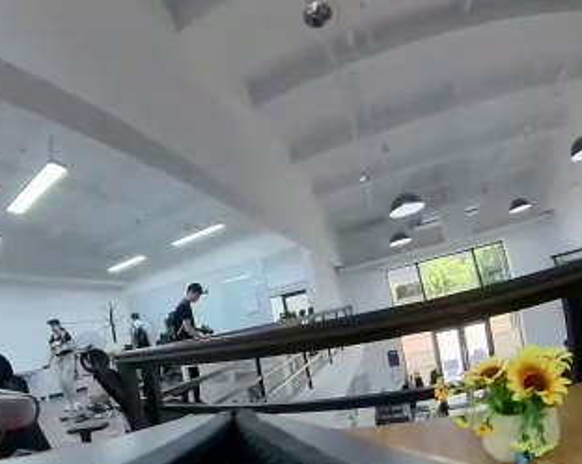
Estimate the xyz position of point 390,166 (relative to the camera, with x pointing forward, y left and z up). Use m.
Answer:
(5.358, -1.889, 1.247)

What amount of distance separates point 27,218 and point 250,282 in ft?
14.421

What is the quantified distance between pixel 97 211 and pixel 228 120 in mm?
3238

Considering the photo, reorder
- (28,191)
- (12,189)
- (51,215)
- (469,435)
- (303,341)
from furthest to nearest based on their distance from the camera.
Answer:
1. (51,215)
2. (12,189)
3. (28,191)
4. (303,341)
5. (469,435)

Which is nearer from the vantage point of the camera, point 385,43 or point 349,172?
point 385,43

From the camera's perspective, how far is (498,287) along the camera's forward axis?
24.97 inches

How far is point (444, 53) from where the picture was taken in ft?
10.905

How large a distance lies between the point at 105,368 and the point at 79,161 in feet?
9.959

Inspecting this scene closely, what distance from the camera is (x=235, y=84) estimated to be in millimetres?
3195

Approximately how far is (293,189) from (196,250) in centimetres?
275.7

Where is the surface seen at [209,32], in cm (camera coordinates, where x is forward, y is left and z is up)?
(244.7, 70.6, 197.4)

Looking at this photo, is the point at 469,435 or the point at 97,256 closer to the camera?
the point at 469,435

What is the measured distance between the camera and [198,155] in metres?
1.951

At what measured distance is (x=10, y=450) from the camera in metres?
0.619

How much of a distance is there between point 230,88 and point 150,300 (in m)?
4.651

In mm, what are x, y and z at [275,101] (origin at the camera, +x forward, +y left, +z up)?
(3581, 168, 1698)

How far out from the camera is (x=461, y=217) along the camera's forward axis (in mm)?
5982

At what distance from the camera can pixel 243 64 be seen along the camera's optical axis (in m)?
2.974

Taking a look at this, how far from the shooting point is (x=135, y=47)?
61.14 inches

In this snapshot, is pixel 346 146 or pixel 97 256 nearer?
pixel 346 146

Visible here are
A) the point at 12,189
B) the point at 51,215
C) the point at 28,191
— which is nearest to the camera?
the point at 28,191

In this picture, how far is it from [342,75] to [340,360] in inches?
173.60

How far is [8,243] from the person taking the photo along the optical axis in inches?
152.38
